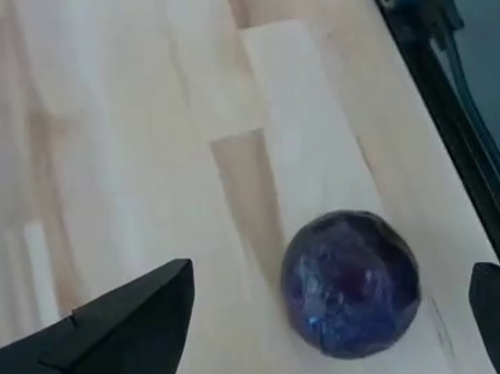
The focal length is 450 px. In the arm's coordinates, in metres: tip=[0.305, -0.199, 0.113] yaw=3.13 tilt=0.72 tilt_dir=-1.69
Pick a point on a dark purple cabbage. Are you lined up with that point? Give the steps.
Dark purple cabbage: pixel (348, 278)
Spot straight below the gripper: (307, 322)
Gap right in the picture ≈ 0.015 m
Gap up in the picture ≈ 0.016 m
Picture right, in the arm's axes = (cos(yaw), sin(yaw)) = (cos(3.13), sin(3.13)) = (-1.000, 0.012)
Picture up, in the arm's axes = (-sin(yaw), cos(yaw)) = (-0.012, -1.000)
Move = gap right × picture right + gap up × picture up = 0.015 × (-1.000, 0.012) + 0.016 × (-0.012, -1.000) = (-0.015, -0.016) m
New position = tip + move = (0.305, -0.199) + (-0.015, -0.016) = (0.290, -0.215) m
Length of the move = √((-0.015)² + (-0.016)²) = 0.022 m
Lined up (within 0.02 m)? 0.022 ≥ 0.02, so no
